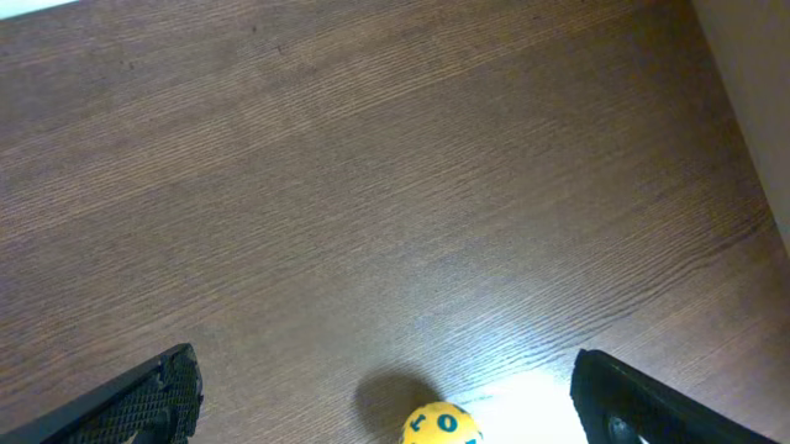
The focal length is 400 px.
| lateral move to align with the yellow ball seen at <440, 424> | 3.6 centimeters right. |
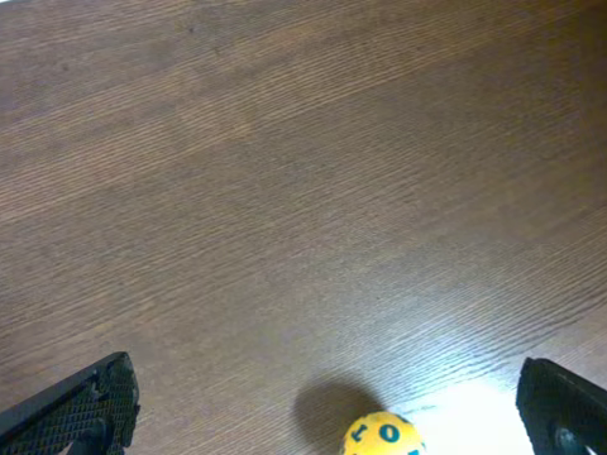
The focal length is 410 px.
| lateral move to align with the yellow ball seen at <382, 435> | 3.6 centimeters right. |
